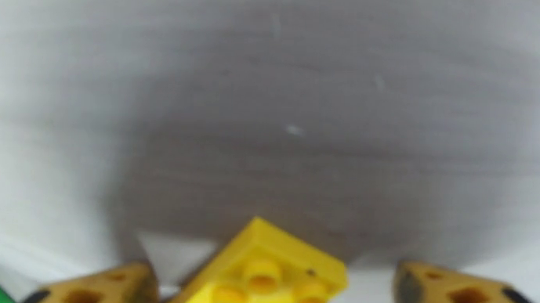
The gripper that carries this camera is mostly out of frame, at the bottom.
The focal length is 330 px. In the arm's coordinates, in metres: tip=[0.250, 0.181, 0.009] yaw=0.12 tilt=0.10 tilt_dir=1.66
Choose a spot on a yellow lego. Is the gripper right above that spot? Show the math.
Yellow lego: at (269, 279)
Spot straight below the gripper: (287, 283)
Error right in the picture ≈ -0.005 m
Error up in the picture ≈ 0.014 m
Picture right, in the arm's axes = (cos(yaw), sin(yaw)) = (cos(0.12), sin(0.12)) = (0.993, 0.120)
Picture up, in the arm's axes = (-sin(yaw), cos(yaw)) = (-0.120, 0.993)
Move = error right × picture right + error up × picture up = -0.005 × (0.993, 0.120) + 0.014 × (-0.120, 0.993) = (-0.007, 0.013) m
New position = tip + move = (0.250, 0.181) + (-0.007, 0.013) = (0.243, 0.194) m
Length of the move = √((-0.007)² + 0.013²) = 0.015 m
Lined up (within 0.02 m)? 0.015 < 0.02, so yes
